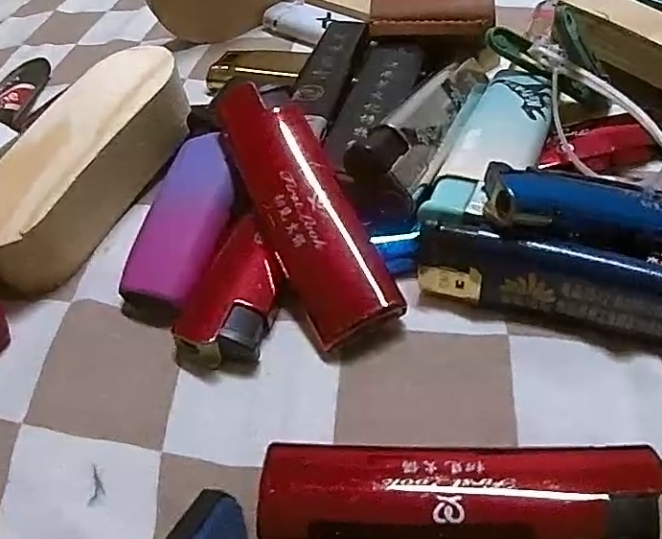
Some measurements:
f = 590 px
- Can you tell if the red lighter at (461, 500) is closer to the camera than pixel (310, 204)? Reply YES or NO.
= YES
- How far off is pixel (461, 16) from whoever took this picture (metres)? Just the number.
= 0.189
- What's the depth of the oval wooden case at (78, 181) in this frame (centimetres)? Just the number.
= 15.2
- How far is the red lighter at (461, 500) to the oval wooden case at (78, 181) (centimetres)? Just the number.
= 12.7
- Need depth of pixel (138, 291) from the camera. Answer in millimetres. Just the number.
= 145
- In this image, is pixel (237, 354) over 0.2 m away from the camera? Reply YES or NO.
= NO
